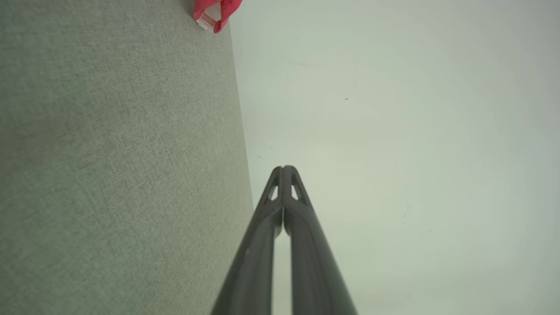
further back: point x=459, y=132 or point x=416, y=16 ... point x=459, y=132
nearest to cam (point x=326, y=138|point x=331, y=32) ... point x=331, y=32
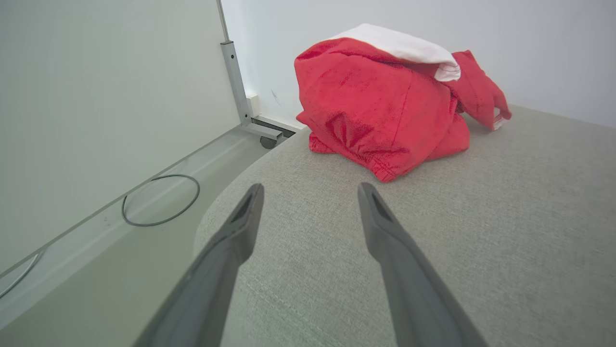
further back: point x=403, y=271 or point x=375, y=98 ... point x=375, y=98
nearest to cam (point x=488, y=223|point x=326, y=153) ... point x=488, y=223
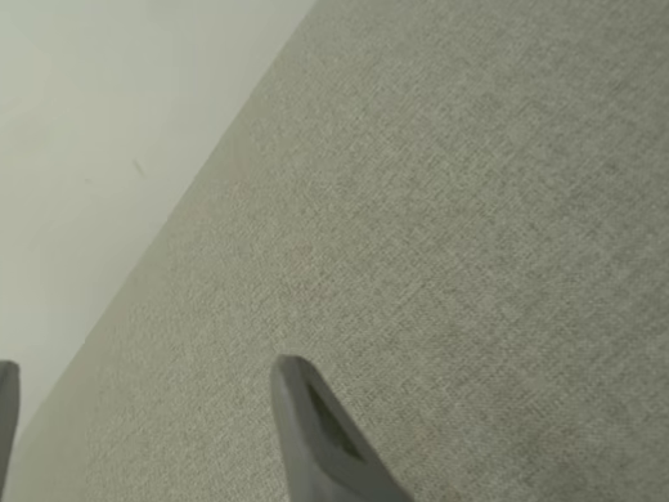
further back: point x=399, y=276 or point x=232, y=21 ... point x=232, y=21
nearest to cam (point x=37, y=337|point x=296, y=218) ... point x=296, y=218
